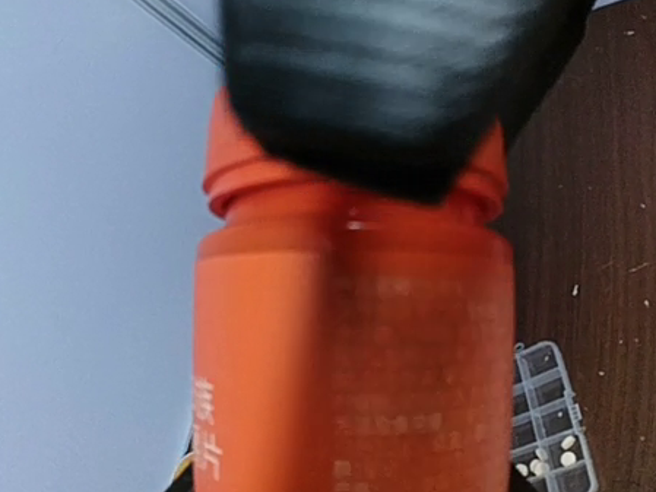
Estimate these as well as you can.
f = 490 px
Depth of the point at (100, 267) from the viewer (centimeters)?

65.0 centimetres

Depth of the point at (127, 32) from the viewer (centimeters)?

71.9 centimetres

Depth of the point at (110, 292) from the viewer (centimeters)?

65.6 centimetres

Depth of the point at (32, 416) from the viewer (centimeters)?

55.0 centimetres

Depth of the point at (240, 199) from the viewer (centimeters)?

6.7 centimetres

